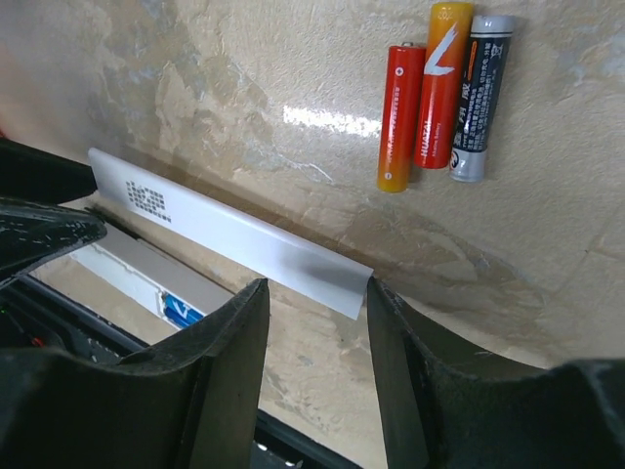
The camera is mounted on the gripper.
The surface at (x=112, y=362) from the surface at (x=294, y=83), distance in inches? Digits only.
14
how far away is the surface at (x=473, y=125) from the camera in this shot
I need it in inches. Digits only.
4
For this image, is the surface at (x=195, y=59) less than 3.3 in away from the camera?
no
